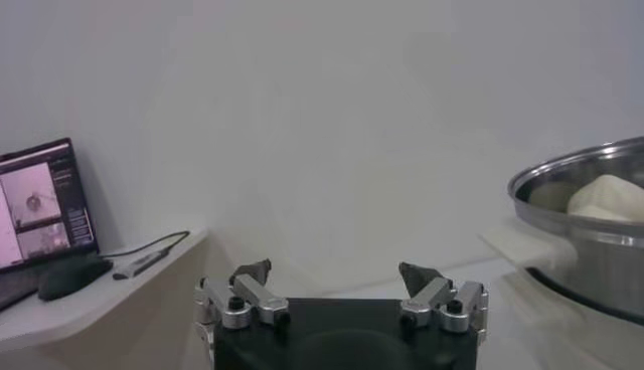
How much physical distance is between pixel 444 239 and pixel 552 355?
12.82 inches

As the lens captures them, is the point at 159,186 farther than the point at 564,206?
Yes

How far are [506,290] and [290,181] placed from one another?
430 millimetres

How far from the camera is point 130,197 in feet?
2.293

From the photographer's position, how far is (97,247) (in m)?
0.690

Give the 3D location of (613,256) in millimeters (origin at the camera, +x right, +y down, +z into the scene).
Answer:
(197, 48, 222)

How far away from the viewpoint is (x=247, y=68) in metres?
0.633

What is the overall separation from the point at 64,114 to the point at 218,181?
356 millimetres

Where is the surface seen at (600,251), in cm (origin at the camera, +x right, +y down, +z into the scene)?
(19.3, 4.6, 22.9)

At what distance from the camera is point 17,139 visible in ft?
2.311

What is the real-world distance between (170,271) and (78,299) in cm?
28.0

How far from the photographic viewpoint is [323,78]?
24.54 inches

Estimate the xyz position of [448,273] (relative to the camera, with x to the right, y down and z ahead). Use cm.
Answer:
(24.1, 16.9, 63.7)

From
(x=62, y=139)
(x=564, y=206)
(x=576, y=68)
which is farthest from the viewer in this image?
(x=62, y=139)

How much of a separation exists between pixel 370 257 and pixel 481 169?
0.272 m

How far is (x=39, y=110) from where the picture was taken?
688 mm

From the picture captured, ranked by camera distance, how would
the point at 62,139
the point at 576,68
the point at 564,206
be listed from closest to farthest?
the point at 564,206, the point at 576,68, the point at 62,139

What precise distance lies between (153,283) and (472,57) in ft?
2.617

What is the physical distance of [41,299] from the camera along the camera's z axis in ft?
1.552

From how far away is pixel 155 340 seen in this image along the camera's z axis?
76.0 centimetres

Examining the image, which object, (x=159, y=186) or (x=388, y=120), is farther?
(x=159, y=186)

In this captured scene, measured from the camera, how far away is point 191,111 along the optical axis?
0.656 meters

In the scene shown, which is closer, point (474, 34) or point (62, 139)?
point (474, 34)
